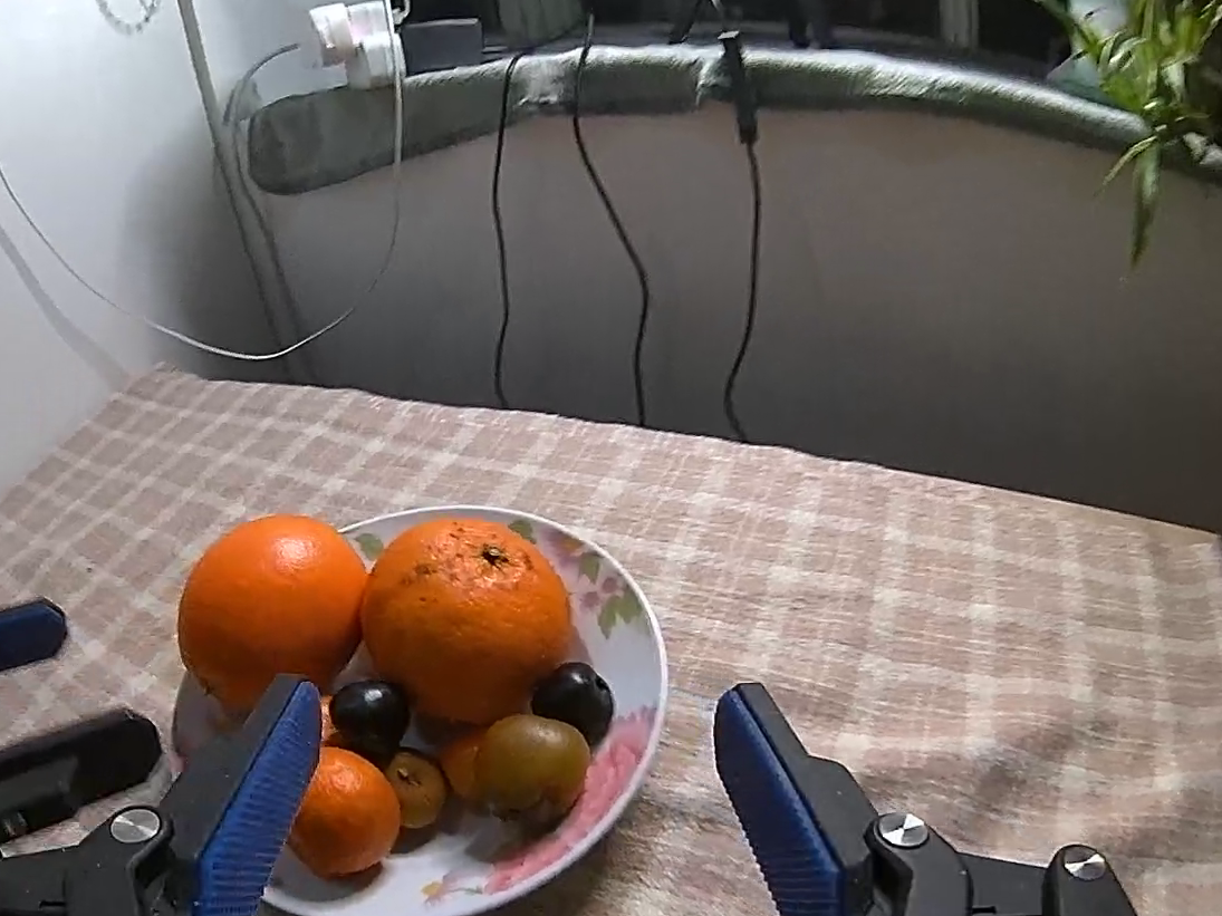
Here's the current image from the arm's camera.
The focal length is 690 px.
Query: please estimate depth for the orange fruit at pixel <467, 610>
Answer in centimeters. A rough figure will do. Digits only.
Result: 21
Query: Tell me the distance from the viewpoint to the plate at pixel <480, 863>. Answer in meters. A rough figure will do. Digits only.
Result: 0.18
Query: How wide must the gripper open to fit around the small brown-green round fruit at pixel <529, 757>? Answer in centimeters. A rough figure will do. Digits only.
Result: 3
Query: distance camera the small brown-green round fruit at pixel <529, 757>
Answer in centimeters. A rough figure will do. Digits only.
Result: 18
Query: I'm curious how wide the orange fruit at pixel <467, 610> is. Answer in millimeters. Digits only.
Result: 65
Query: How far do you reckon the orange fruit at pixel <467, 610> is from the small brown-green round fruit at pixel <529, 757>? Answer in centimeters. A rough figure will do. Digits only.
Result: 5
